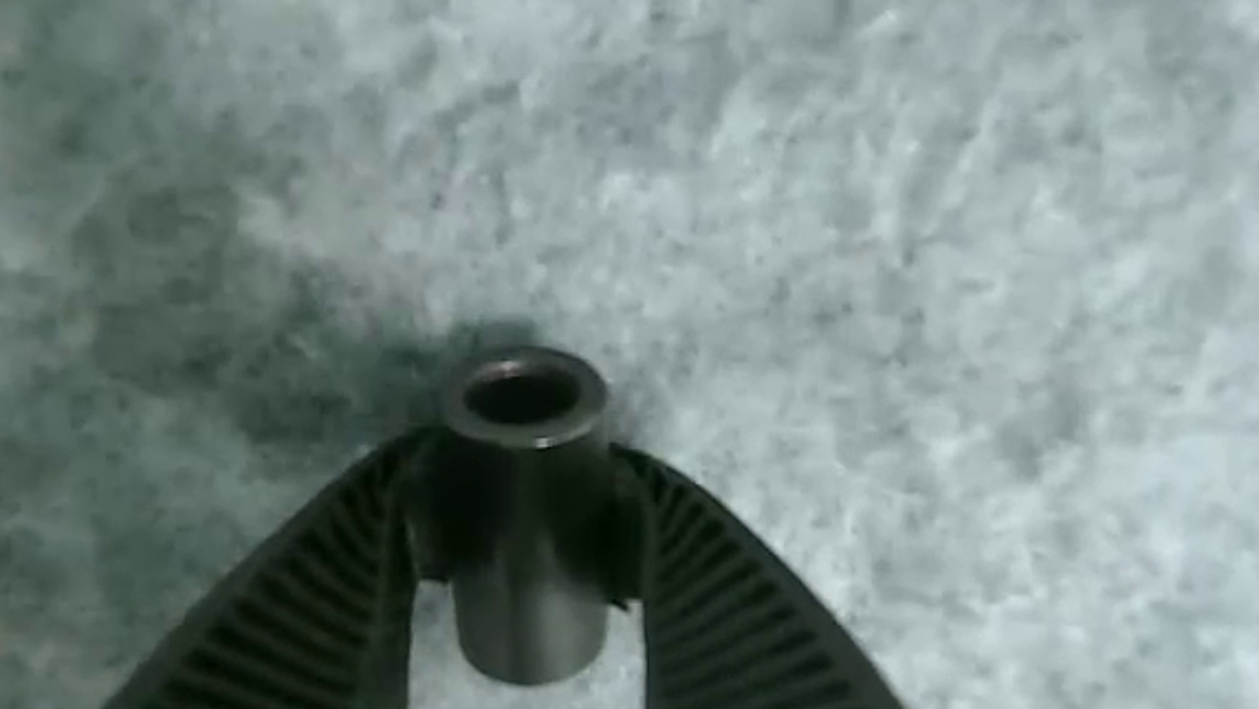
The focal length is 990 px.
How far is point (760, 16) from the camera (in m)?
0.118
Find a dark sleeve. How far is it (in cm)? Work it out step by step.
Position in the image: (522, 551)
Opposite edges: (475, 366), (571, 673)
Size in pixels = √((571 - 475)² + (673 - 366)²) = 322 px
True size ≈ 3.8 cm
Depth = focal length × true size / size in pixels = 990 × 3.8 / 322 = 11.7 cm
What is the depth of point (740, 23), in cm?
11.9
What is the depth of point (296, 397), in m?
0.128
